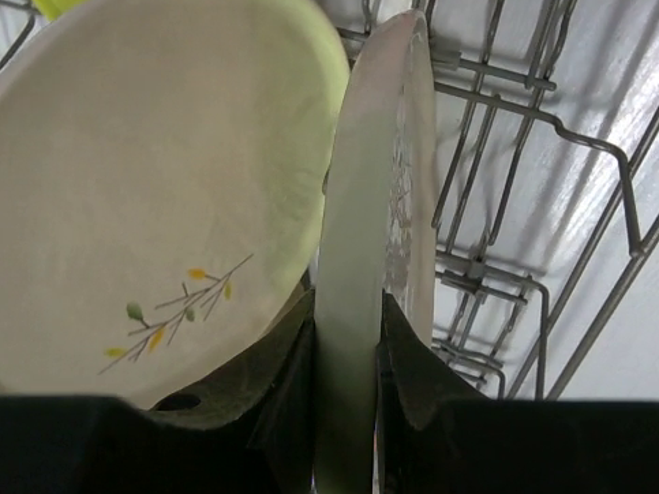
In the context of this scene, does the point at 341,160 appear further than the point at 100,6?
No

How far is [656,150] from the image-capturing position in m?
0.24

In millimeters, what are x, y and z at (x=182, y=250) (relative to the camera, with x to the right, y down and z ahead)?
(-63, 1, 237)

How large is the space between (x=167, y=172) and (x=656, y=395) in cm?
32.6

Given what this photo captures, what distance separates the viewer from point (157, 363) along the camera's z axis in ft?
0.84

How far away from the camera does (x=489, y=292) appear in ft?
1.06

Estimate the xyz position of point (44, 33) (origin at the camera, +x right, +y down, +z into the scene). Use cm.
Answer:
(-8.2, -6.2, 15.8)

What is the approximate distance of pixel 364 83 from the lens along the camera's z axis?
0.13 metres

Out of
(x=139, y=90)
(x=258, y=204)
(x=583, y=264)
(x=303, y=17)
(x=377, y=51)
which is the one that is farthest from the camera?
(x=583, y=264)

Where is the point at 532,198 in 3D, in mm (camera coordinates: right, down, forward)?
(110, -26, 282)

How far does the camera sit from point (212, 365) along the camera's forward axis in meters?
0.29

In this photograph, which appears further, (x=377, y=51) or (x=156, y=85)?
(x=156, y=85)

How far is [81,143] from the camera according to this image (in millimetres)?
179

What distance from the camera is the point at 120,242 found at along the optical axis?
0.687ft

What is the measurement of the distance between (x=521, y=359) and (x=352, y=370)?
0.29 meters

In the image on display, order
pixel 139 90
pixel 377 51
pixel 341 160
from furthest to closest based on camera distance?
pixel 139 90 → pixel 377 51 → pixel 341 160

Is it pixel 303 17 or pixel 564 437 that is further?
pixel 303 17

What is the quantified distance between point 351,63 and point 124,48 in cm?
12.4

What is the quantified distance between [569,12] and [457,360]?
23.5 centimetres

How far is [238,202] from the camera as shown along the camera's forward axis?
25.1 centimetres

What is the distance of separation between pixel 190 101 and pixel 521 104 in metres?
0.15

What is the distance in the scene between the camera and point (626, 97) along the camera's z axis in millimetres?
235
